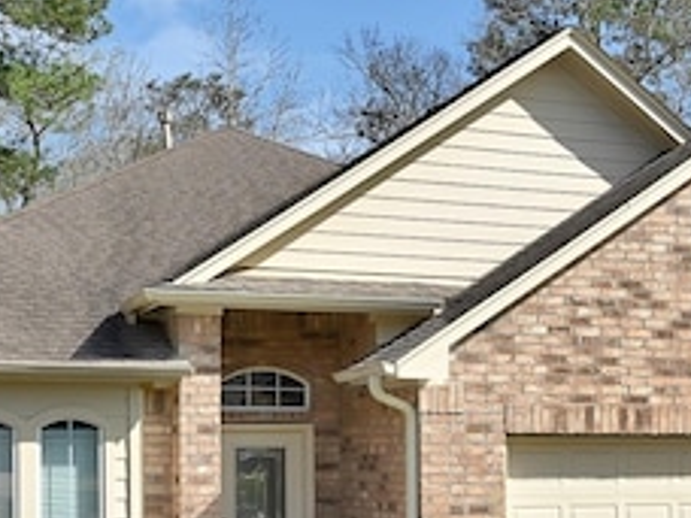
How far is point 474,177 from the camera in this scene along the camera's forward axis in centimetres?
1451

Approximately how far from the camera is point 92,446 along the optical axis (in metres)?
12.7

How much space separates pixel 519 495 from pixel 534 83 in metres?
4.38

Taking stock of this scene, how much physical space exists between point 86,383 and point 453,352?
321cm

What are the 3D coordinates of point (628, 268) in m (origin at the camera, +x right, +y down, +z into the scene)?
(2.58, 0.09, 13.18)

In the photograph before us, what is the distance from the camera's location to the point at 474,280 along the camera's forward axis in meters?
14.2

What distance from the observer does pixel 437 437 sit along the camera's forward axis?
12459mm

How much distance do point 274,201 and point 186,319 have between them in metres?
3.48

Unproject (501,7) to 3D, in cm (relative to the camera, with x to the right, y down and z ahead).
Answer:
(390, -621, 3678)

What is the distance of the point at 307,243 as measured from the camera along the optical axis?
13.7 meters

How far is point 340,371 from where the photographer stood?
14.5 meters

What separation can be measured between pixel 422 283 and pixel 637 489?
2837 mm

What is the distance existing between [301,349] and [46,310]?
2760 millimetres

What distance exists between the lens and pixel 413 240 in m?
14.1

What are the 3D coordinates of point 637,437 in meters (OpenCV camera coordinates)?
(2.72, 1.66, 13.32)

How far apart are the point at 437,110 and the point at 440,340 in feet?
9.82

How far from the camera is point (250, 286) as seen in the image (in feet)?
42.9

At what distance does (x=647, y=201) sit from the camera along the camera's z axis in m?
13.1
